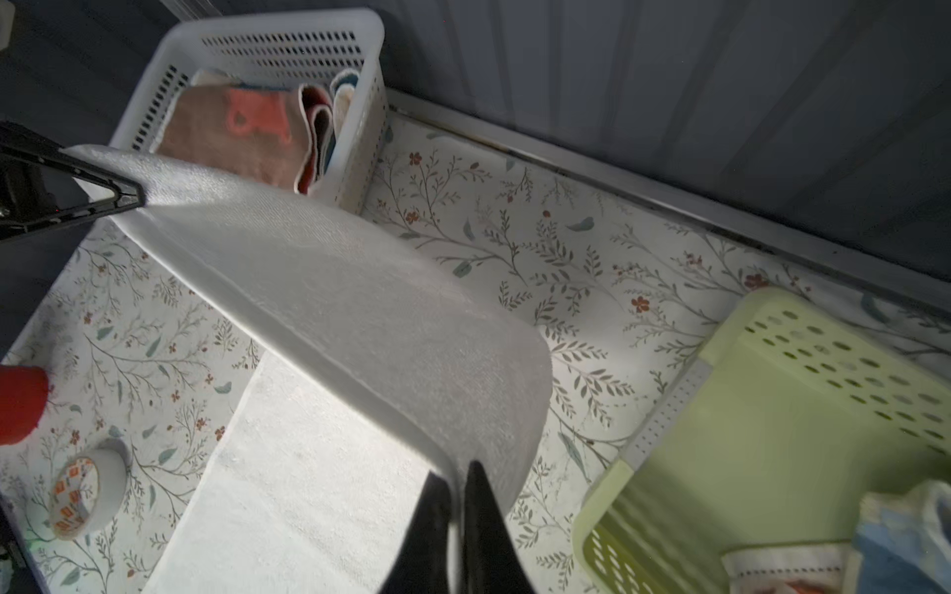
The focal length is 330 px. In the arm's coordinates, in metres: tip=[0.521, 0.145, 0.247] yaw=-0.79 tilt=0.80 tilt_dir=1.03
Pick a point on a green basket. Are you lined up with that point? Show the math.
Green basket: at (810, 419)
Where the gripper would land, going straight down: (518, 424)
Error right in the image ~ 0.221 m
Error up in the image ~ 0.006 m
Image right, in the arm's axes = (cos(yaw), sin(yaw)) = (cos(-0.79), sin(-0.79)) = (0.704, -0.710)
Image up, in the arm's axes = (-sin(yaw), cos(yaw)) = (0.710, 0.704)
Move = error right * image right + error up * image up = 0.221 * (0.704, -0.710) + 0.006 * (0.710, 0.704) = (0.160, -0.153) m
Target = tip + move = (0.521, 0.145) + (0.160, -0.153) = (0.681, -0.008) m
Length of the move = sqrt(0.160**2 + (-0.153)**2) = 0.221 m
Lined up (within 0.02 m)? 0.221 >= 0.02, so no
